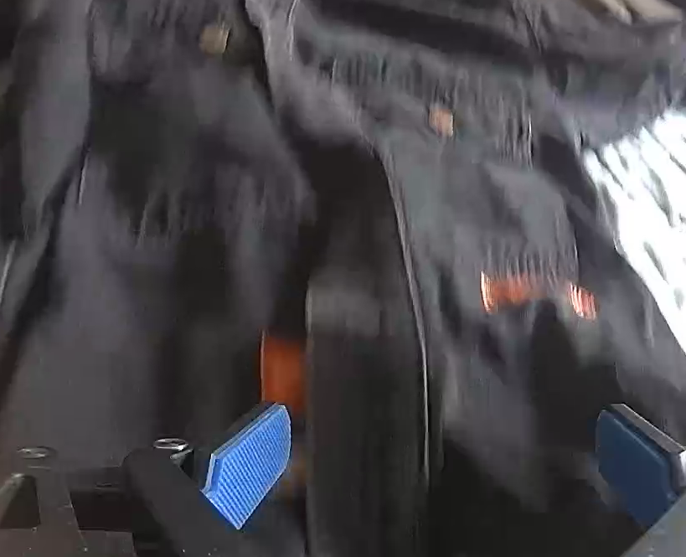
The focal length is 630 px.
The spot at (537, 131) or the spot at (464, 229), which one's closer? The spot at (464, 229)
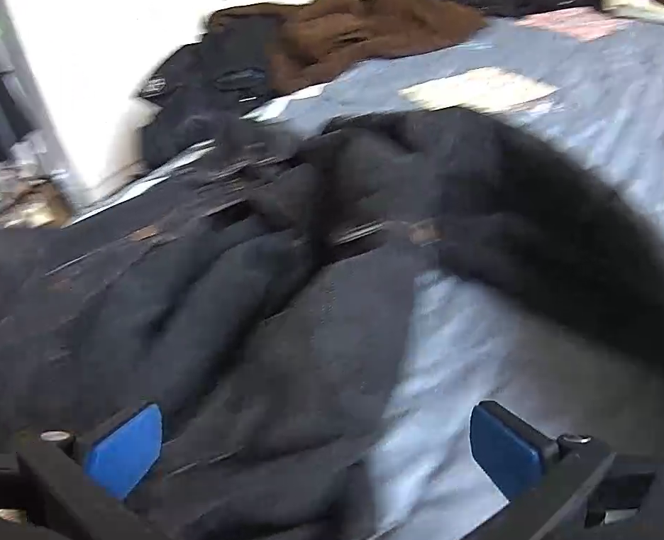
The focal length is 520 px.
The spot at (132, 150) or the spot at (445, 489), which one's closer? The spot at (445, 489)
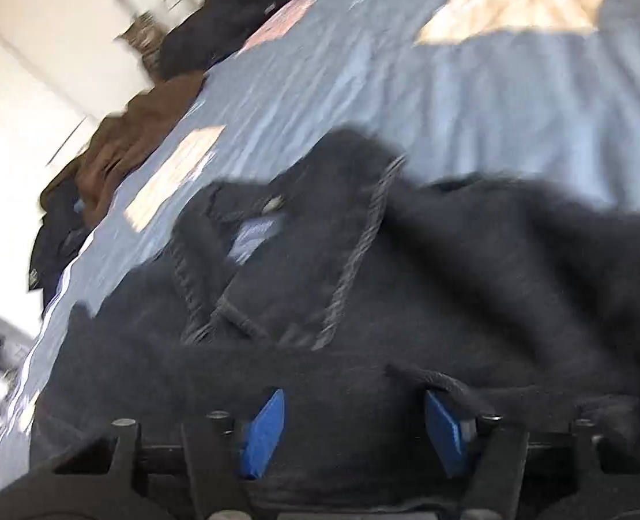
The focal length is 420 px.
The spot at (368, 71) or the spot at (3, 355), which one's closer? The spot at (368, 71)
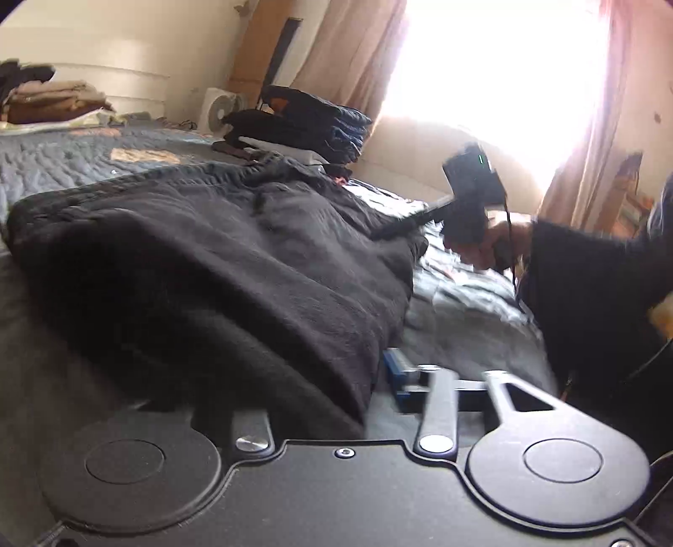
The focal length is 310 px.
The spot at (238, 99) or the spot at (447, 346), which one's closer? The spot at (447, 346)
